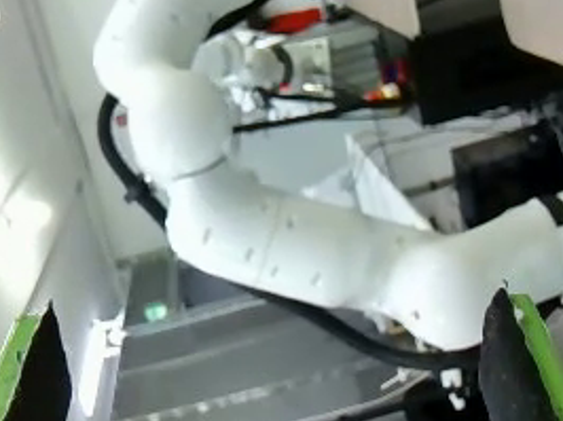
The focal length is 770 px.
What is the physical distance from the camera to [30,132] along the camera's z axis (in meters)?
4.788

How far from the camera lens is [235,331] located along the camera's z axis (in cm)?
513.8

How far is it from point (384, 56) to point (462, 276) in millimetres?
1436

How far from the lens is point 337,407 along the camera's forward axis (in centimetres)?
440.3

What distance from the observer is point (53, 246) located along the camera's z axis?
4649 mm

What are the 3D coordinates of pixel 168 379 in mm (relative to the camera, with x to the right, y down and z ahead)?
(-697, 1078, 4818)

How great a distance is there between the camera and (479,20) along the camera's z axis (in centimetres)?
182.8

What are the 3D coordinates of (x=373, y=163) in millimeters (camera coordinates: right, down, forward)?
(319, -157, 2678)

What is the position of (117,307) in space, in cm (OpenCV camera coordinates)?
(-117.4, 71.9, 554.0)

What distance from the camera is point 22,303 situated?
3.851 m

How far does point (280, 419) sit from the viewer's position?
4.395 metres

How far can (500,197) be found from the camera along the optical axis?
2.890 m

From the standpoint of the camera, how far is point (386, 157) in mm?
2832

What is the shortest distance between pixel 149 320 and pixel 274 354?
1000 mm

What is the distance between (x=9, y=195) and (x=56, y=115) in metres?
1.555

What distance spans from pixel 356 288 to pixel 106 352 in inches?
173.70
